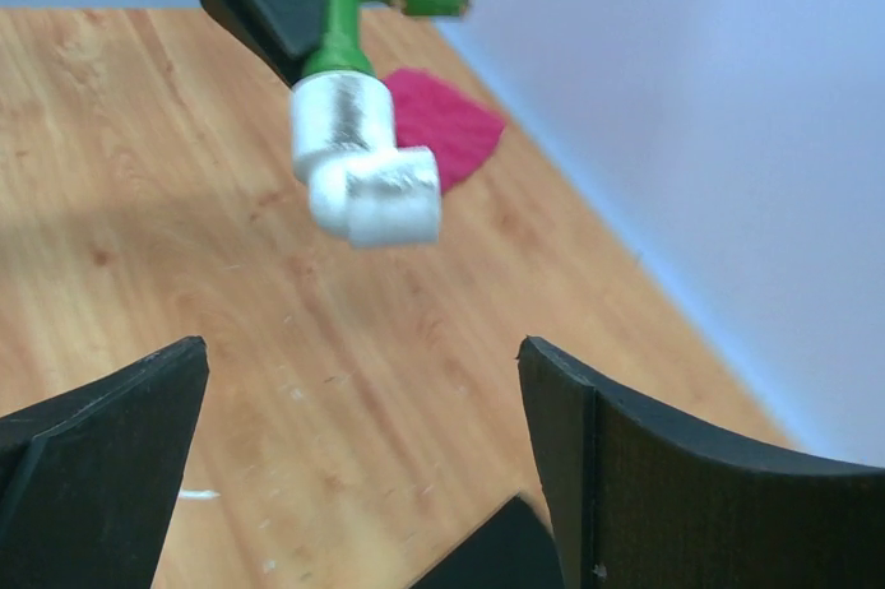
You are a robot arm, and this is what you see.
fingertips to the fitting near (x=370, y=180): 5.8 cm
